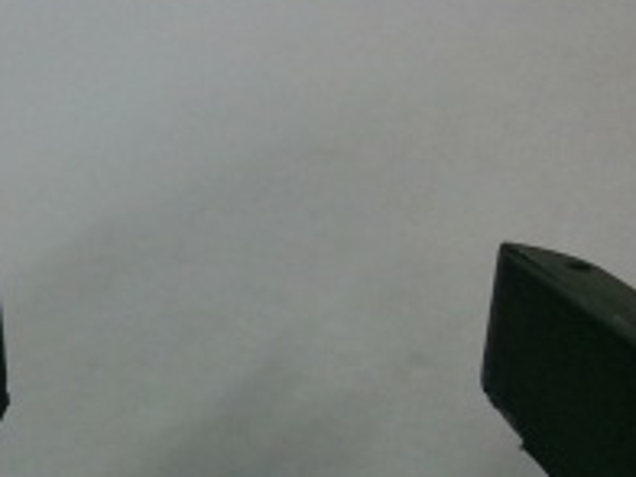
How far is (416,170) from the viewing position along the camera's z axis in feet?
0.553

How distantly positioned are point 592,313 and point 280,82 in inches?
4.60

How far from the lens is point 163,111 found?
0.176 metres

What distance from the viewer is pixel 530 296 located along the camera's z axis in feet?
0.303

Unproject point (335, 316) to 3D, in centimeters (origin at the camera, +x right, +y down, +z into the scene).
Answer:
(0.3, 1.6, 14.9)

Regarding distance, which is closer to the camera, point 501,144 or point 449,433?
point 449,433

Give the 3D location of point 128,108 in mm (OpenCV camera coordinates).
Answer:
(-49, -34, 177)

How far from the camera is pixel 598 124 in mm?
176

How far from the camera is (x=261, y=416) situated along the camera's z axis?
138mm

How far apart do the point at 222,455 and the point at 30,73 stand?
117mm

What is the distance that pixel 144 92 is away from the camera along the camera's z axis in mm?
179

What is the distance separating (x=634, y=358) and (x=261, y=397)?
7.8 centimetres

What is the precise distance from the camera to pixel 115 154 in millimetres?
169

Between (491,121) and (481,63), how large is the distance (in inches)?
0.73

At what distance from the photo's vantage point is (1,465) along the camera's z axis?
0.428ft

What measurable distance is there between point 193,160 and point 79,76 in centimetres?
4.4

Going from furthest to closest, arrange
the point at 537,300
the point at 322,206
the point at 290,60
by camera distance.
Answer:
1. the point at 290,60
2. the point at 322,206
3. the point at 537,300

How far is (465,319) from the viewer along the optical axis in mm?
150

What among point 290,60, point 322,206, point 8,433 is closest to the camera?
point 8,433

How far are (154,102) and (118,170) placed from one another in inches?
0.89

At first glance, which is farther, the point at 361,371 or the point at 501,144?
the point at 501,144

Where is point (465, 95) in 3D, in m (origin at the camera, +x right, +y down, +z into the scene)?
(0.035, -0.035, 0.180)

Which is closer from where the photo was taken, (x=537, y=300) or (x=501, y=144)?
(x=537, y=300)
